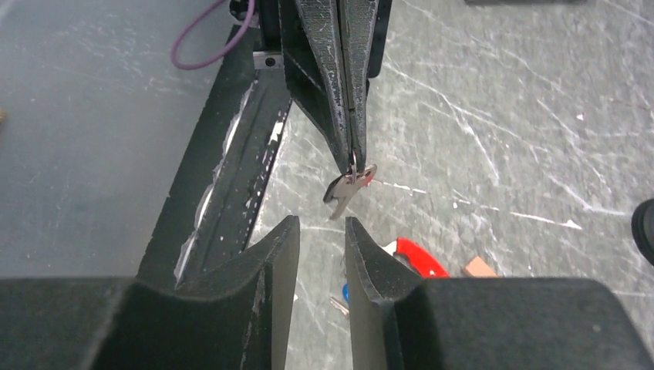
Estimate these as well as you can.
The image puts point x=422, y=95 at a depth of 51.2 centimetres.
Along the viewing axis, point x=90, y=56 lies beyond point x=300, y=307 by 9.9 centimetres.
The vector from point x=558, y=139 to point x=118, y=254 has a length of 63.1 centimetres.
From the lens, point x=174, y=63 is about 50.2 centimetres away.
